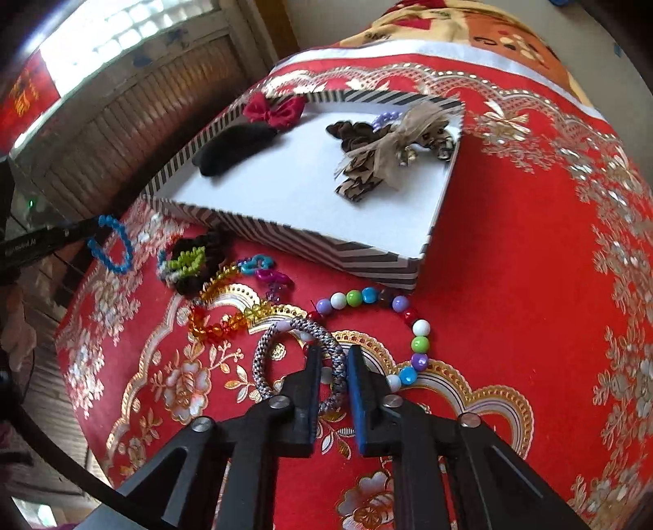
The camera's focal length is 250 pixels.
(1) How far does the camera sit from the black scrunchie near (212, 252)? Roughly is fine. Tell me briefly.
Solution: Looks like 18 cm.
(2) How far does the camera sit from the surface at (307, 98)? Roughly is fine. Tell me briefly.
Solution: Looks like 27 cm.
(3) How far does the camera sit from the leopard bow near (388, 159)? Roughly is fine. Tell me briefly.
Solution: Looks like 17 cm.
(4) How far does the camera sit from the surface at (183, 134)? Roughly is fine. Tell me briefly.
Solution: Looks like 46 cm.
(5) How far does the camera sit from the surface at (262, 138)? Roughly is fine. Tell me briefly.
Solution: Looks like 25 cm.
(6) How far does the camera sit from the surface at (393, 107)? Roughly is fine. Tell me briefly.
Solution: Looks like 23 cm.
